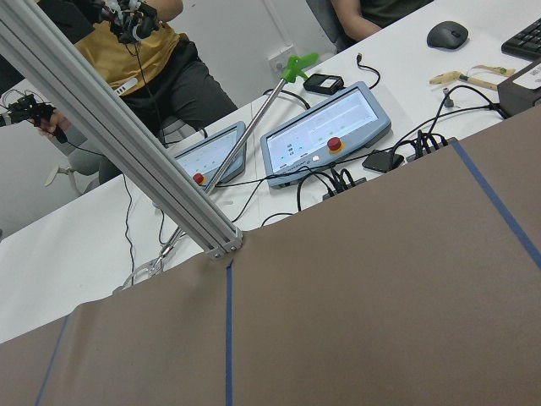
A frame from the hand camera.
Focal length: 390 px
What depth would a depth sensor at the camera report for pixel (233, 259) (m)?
roughly 0.658 m
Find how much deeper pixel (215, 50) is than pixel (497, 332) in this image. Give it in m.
roughly 1.936 m
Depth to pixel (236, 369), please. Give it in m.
roughly 0.520 m
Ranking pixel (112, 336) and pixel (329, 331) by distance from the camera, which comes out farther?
pixel (112, 336)
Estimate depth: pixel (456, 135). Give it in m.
roughly 0.738 m
